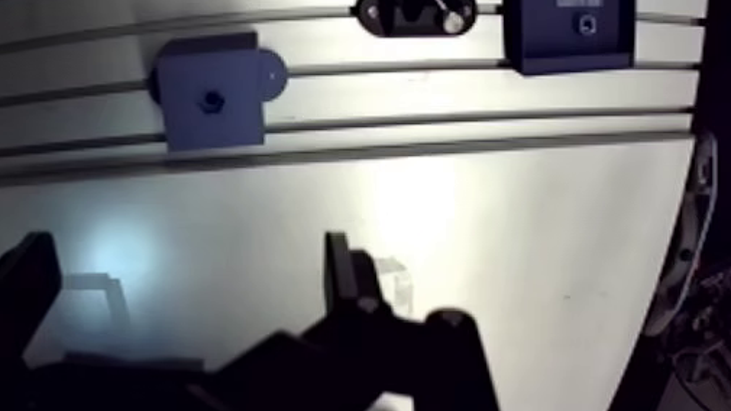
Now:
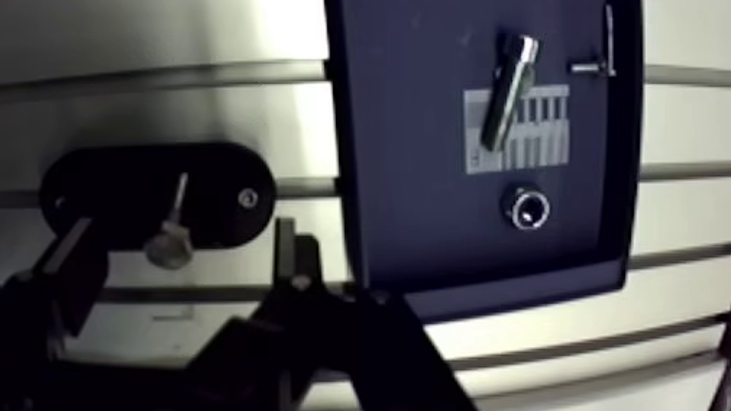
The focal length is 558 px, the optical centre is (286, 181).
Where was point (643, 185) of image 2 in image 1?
[639, 22]
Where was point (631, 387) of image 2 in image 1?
[642, 141]
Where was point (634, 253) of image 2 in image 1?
[637, 58]
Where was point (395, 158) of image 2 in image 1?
out of view
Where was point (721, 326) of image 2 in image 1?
[689, 116]
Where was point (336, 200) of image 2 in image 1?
[499, 16]
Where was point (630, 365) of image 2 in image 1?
[639, 129]
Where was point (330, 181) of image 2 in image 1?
[494, 8]
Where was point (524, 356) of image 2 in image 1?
[583, 114]
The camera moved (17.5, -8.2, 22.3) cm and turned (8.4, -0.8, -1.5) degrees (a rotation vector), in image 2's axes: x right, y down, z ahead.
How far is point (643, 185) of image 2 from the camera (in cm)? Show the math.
Match in image 1: (639, 22)
Lens distortion: too large to triangulate
Depth by eye: about 23.8 cm
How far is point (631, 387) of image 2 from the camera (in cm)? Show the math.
Match in image 1: (642, 141)
Lens distortion: too large to triangulate
Depth by eye: about 26.5 cm
